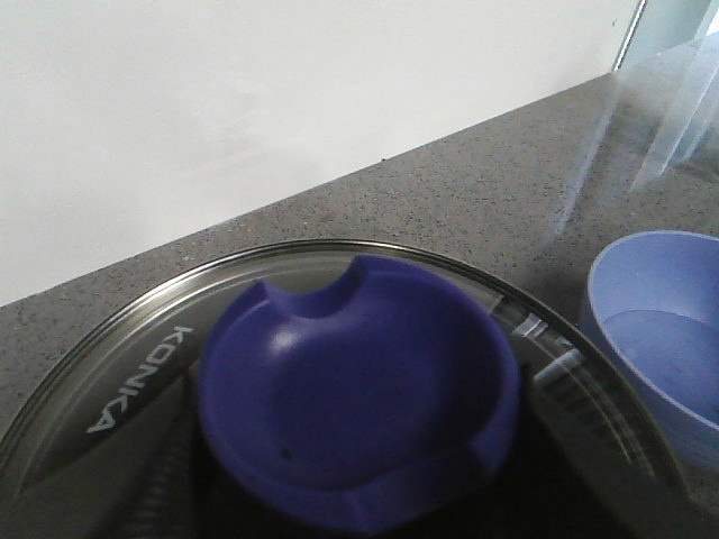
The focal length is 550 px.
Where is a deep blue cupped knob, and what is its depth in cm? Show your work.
Position in the image: (361, 398)
Endpoints: (206, 437), (512, 355)
Span in pixels = √((512 - 206)² + (437 - 355)²) = 317 px
Actual span ≈ 5.6 cm
Depth = focal length · actual span / span in pixels = 550 · 5.6 / 317 = 9.7 cm
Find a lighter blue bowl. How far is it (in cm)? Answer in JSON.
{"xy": [649, 309], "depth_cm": 36.3}
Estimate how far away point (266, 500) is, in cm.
8.5
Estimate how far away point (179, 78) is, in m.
0.331
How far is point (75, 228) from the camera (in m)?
0.349
